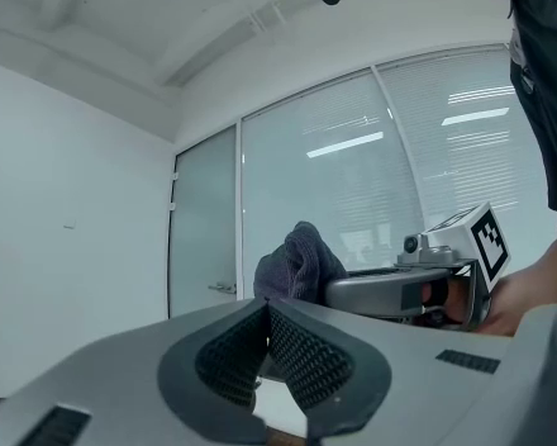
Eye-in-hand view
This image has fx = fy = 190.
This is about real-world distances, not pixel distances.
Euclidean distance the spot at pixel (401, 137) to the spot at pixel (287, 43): 137.7 cm.
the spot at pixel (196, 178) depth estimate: 161.3 cm.
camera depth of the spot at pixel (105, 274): 117.4 cm.
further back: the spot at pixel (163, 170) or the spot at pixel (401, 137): The spot at pixel (163, 170).
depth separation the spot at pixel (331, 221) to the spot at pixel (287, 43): 28.9 cm.
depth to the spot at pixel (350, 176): 99.8 cm.
